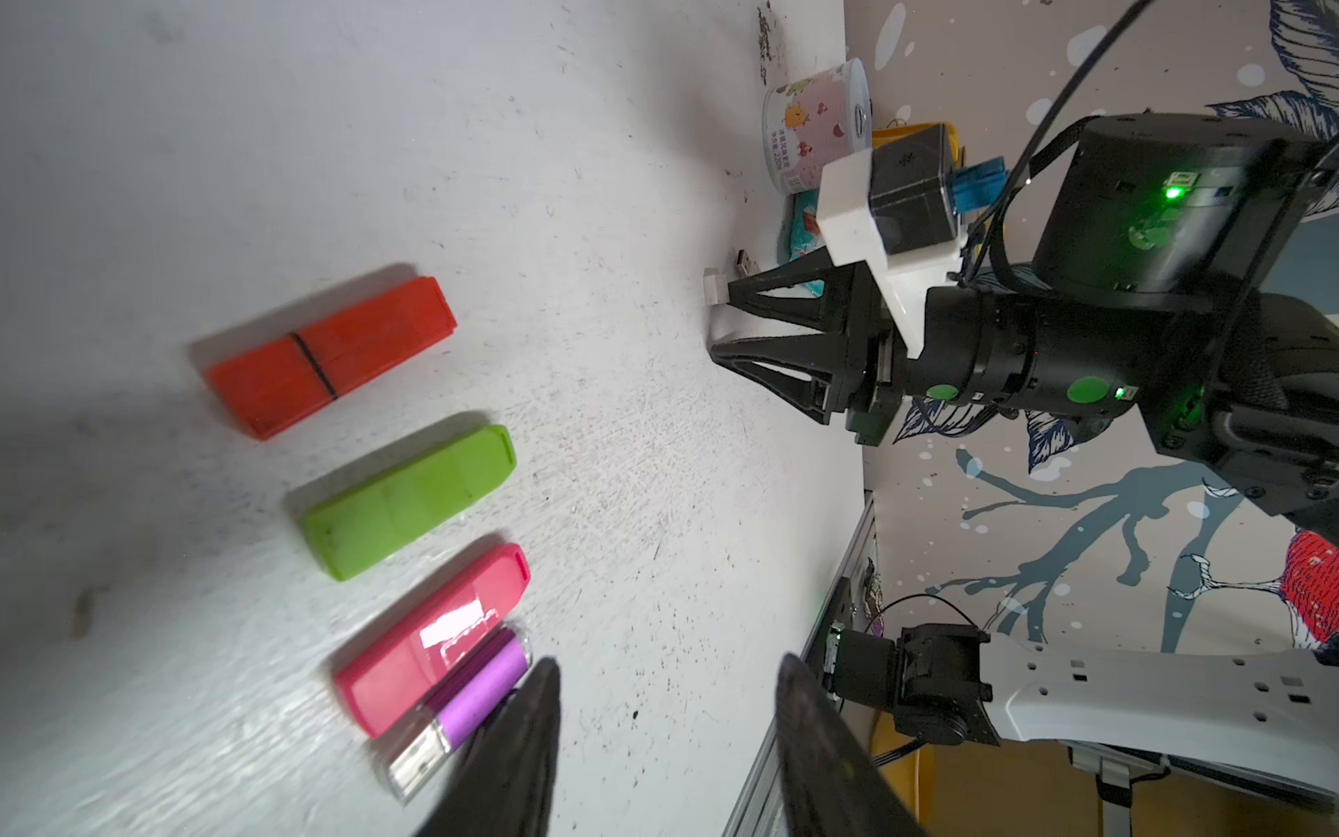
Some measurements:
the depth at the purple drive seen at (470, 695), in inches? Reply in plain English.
The depth of the purple drive seen at (470, 695) is 5.6 inches.
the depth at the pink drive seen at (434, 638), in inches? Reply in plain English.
The depth of the pink drive seen at (434, 638) is 5.2 inches.
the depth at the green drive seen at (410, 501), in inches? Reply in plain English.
The depth of the green drive seen at (410, 501) is 5.0 inches.
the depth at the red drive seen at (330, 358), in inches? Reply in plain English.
The depth of the red drive seen at (330, 358) is 4.3 inches.
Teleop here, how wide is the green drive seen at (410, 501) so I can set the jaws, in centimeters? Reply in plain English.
The green drive seen at (410, 501) is approximately 2.0 centimeters in width.
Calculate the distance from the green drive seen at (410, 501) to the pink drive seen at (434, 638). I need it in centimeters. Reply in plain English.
A straight line from the green drive seen at (410, 501) to the pink drive seen at (434, 638) would be 3.8 centimeters long.
